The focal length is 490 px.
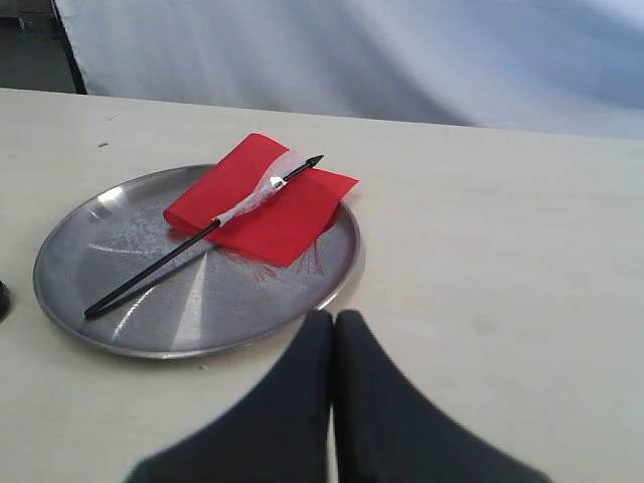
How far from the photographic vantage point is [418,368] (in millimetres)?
328

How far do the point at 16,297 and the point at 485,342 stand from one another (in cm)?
35.0

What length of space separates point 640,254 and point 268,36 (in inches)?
32.89

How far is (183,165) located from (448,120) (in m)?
0.701

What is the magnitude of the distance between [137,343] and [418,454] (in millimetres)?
315

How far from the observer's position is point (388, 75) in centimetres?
105.5

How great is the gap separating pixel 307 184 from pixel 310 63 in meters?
0.656

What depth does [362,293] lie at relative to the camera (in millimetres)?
387

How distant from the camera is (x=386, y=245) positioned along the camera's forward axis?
439 mm

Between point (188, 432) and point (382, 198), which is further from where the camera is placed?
point (382, 198)

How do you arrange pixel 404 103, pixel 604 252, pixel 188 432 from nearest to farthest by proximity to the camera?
pixel 188 432 < pixel 604 252 < pixel 404 103

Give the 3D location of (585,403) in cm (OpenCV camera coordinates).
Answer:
(16.3, 11.2, 30.8)

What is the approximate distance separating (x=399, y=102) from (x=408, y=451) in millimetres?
1073

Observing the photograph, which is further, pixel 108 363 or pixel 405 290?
pixel 405 290

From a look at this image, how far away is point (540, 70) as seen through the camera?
1.007 meters

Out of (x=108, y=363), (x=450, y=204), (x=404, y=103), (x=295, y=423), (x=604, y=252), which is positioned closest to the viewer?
(x=295, y=423)

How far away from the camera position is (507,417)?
29.9 cm

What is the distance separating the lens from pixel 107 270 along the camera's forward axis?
0.404 metres

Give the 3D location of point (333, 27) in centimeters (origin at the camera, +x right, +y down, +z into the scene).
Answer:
(2.6, -39.6, 101.8)

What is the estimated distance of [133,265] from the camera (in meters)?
0.409

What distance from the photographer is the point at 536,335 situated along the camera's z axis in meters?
0.353

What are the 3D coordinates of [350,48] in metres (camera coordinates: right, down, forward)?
(0.062, -0.359, 1.036)
